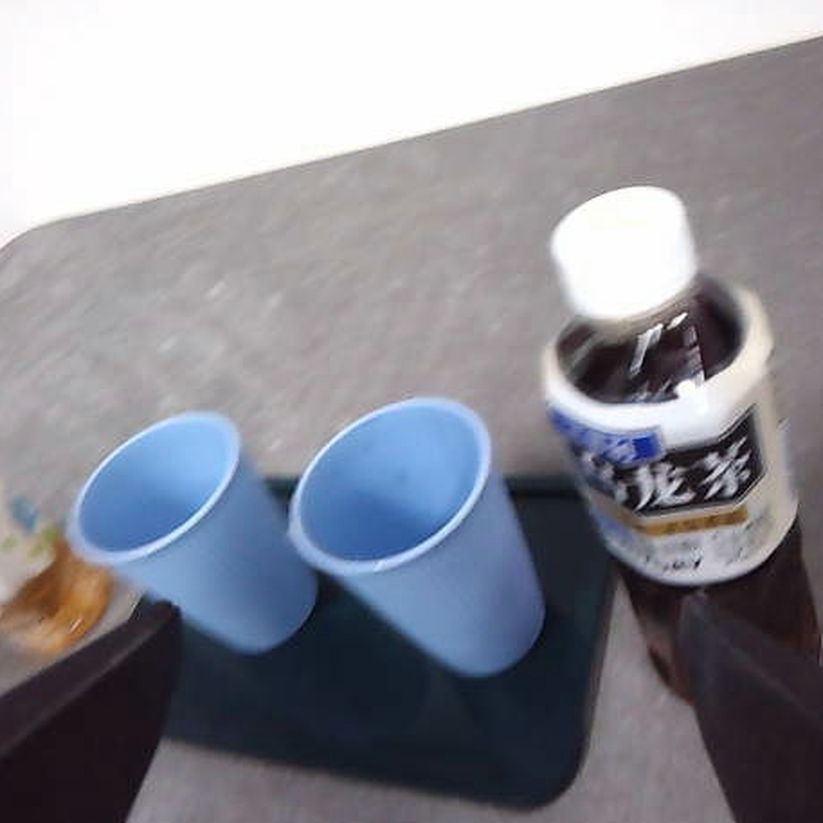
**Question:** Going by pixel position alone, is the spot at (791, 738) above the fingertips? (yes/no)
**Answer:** No

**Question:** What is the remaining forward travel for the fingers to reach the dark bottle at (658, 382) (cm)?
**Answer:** 8.6 cm

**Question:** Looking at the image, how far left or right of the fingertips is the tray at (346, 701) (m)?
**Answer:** Left by 0.039 m

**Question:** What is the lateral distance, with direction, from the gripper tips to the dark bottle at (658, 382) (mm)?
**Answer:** Right by 55 mm

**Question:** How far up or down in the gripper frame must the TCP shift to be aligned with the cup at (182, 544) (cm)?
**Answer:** Down by 9.6 cm

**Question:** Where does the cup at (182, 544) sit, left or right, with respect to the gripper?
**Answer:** Left

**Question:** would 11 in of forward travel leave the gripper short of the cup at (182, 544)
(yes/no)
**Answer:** No

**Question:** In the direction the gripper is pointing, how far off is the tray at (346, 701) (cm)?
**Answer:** 20.1 cm

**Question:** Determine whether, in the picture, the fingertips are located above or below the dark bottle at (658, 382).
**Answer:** Below

